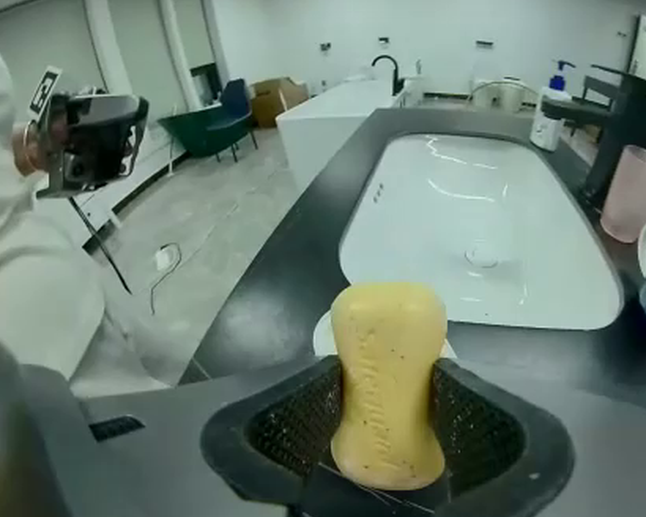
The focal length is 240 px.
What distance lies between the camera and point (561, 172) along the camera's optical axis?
0.24m

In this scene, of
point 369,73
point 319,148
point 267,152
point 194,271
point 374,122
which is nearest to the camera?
point 374,122

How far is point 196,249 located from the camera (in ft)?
5.99

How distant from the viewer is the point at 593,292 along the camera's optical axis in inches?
4.83

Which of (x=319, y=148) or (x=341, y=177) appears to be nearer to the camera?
(x=341, y=177)

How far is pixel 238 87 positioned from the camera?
280.8 centimetres

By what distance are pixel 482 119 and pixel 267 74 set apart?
566.3 centimetres

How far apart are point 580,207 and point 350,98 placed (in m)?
1.74

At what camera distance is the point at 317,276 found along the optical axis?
0.22 metres

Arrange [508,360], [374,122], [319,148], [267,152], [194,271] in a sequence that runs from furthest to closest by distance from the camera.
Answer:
[267,152], [194,271], [319,148], [374,122], [508,360]

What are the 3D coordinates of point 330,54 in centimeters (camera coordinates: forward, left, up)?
(371.5, 8.5, 386.3)

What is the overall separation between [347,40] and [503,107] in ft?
10.09

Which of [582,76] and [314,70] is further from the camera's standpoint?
[314,70]

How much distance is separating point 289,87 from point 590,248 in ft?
15.99

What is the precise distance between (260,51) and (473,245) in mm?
6058

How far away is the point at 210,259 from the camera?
1.71 metres

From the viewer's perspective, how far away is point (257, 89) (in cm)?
377.1

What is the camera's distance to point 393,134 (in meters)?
0.42

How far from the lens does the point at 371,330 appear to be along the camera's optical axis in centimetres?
9.2

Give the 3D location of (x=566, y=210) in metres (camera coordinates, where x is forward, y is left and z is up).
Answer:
(0.192, -0.296, 0.057)

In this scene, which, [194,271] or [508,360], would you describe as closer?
[508,360]

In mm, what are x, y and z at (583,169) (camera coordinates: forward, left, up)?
(231, -430, 150)

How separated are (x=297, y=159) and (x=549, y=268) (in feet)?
5.23
